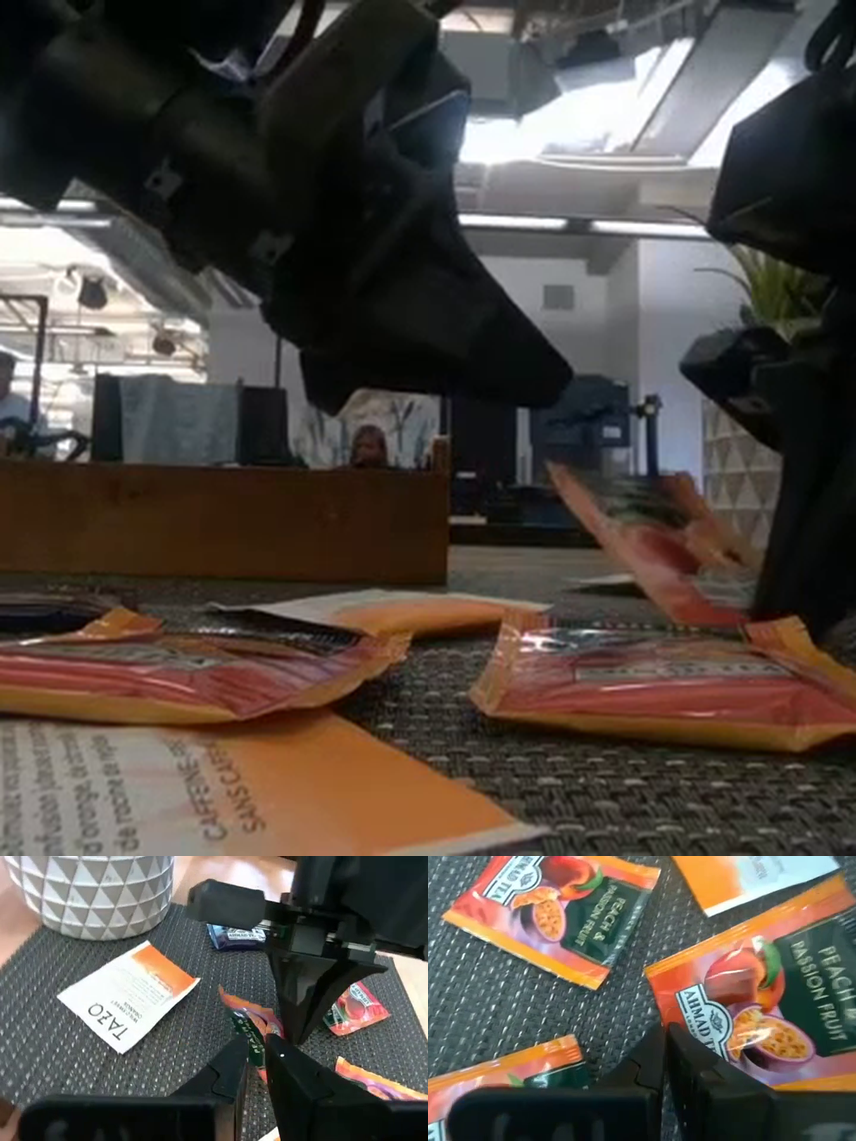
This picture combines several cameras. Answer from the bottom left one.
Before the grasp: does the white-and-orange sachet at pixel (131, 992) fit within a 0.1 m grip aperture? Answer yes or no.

yes

